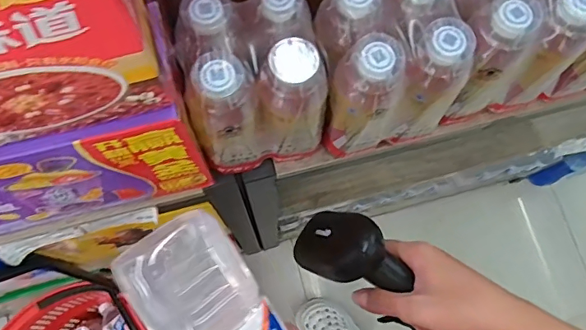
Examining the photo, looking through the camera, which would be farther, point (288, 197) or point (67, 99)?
point (288, 197)

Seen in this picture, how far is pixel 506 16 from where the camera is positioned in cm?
42.4

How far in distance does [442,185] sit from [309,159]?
0.759 meters

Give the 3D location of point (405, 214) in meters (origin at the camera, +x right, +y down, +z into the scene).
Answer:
(0.411, 0.179, 1.765)

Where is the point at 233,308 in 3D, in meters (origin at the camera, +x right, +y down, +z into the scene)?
(-0.035, 0.082, 0.281)

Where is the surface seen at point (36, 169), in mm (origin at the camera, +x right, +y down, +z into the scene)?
(-207, 3, 389)

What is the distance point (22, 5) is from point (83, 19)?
0.028m

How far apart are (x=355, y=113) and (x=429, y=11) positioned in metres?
0.116

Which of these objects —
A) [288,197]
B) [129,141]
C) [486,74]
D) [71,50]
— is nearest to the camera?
[71,50]

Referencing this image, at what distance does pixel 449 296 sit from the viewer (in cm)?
38.4

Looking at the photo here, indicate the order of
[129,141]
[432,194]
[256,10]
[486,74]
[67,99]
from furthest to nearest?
1. [432,194]
2. [486,74]
3. [256,10]
4. [129,141]
5. [67,99]

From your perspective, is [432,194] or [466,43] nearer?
[466,43]

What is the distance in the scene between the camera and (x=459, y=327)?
0.376m

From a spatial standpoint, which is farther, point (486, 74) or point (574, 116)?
point (574, 116)

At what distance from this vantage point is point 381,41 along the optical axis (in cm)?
40.8

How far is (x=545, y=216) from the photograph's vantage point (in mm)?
1633

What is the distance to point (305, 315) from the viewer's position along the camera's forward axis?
1352 millimetres

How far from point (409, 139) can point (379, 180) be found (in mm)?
393

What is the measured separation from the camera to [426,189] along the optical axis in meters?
1.229

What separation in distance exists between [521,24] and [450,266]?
0.219 metres

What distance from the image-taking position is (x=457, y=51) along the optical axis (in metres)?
0.414

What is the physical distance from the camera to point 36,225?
0.537 meters

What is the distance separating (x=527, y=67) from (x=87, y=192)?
46.0 centimetres
